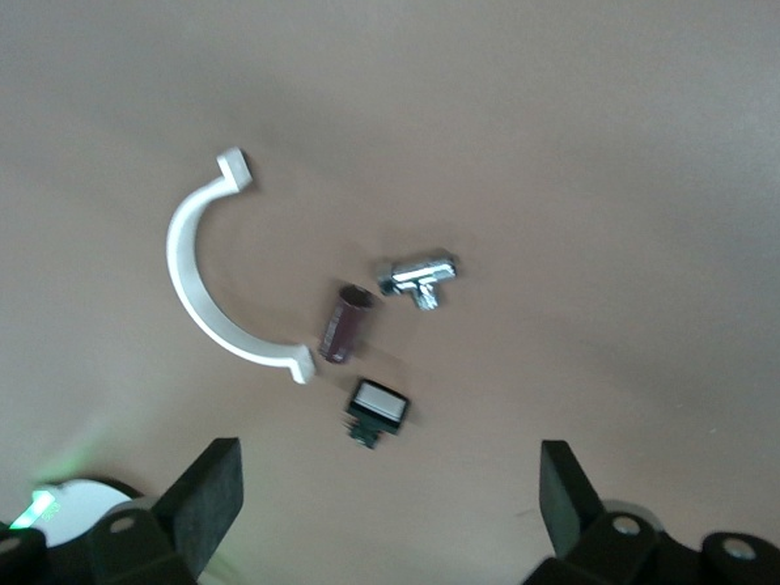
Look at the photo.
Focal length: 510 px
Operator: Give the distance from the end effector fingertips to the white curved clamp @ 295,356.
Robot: 28.9cm.
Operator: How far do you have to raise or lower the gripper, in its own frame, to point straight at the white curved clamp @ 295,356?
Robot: Down 3.0cm.
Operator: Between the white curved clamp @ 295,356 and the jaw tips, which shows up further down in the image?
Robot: The jaw tips.
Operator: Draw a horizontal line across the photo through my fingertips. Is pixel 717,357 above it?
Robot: Yes.
